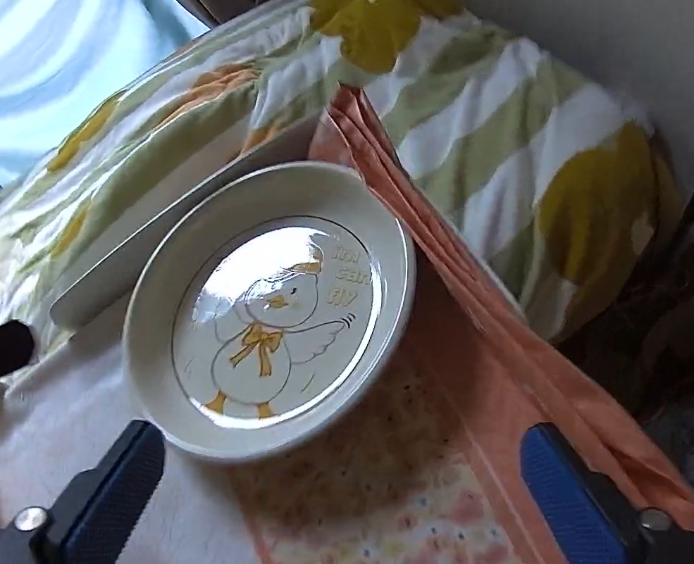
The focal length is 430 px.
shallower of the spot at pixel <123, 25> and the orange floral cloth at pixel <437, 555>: The orange floral cloth at pixel <437, 555>
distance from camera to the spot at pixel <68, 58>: 1037 mm
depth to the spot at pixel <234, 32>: 899 mm
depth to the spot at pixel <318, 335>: 231 mm
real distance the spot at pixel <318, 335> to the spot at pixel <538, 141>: 374 mm
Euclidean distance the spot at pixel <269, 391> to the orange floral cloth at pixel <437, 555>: 120 mm
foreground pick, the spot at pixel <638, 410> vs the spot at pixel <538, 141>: The spot at pixel <538, 141>
